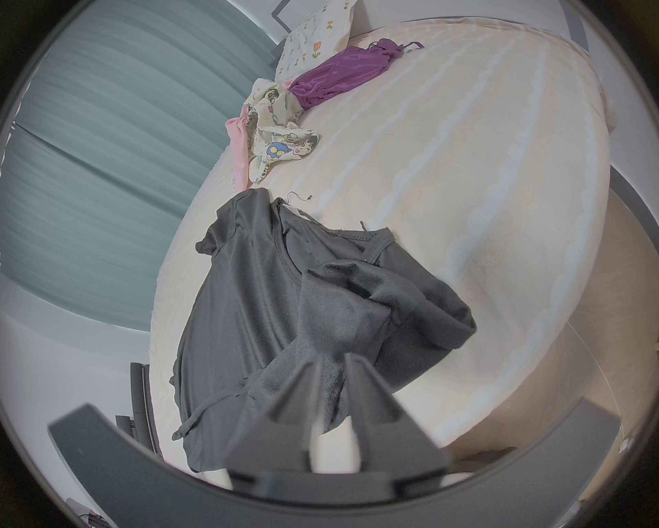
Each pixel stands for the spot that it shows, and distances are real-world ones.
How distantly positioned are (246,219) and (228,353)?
20.3cm

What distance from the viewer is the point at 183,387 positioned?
270 millimetres

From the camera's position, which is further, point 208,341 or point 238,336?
point 208,341

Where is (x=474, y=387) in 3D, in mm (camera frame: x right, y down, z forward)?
(91, 77, 77)

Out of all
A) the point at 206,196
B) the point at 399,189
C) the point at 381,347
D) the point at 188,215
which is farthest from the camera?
the point at 188,215

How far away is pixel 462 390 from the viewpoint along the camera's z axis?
81 millimetres

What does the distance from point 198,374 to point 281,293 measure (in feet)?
0.883

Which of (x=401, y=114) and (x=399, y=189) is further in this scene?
(x=401, y=114)

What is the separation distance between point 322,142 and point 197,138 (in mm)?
1483

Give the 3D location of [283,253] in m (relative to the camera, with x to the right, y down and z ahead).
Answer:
(-0.055, -0.013, 0.211)

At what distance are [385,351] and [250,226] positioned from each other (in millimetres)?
251

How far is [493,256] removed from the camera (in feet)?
0.305

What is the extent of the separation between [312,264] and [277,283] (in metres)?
0.050

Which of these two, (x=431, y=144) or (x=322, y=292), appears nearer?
(x=322, y=292)

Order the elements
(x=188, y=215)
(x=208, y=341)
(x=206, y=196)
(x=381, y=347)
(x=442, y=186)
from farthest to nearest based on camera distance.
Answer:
(x=188, y=215) > (x=206, y=196) > (x=208, y=341) > (x=442, y=186) > (x=381, y=347)

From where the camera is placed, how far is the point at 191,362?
0.931 feet

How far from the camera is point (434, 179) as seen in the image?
132 mm

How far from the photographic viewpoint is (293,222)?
20.8 centimetres

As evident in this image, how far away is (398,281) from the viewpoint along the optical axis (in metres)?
0.091

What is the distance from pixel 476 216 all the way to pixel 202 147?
1720 mm

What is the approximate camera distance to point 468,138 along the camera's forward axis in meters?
0.120

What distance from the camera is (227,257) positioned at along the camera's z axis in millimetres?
279

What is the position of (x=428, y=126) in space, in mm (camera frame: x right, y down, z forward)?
(111, -152, 150)
